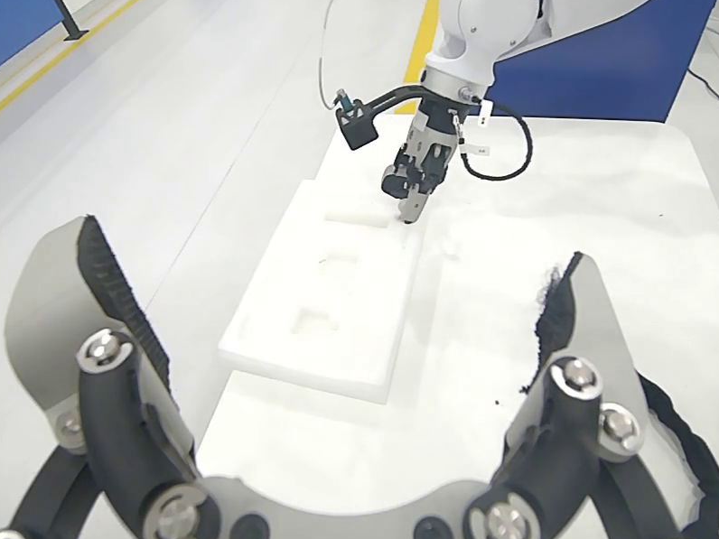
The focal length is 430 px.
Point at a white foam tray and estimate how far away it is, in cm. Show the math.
Location: (319, 316)
Edge pixels: (256, 269), (405, 303)
Size in the image = √((405 − 256)² + (303 − 269)²) = 153 px
Actual size ≈ 20.0 cm
Distance from the camera = focal length × actual size ÷ size in the image = 430 × 20.0 ÷ 153 = 56.2 cm
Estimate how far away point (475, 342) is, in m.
0.505
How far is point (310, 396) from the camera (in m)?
0.488
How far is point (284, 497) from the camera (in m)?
0.421
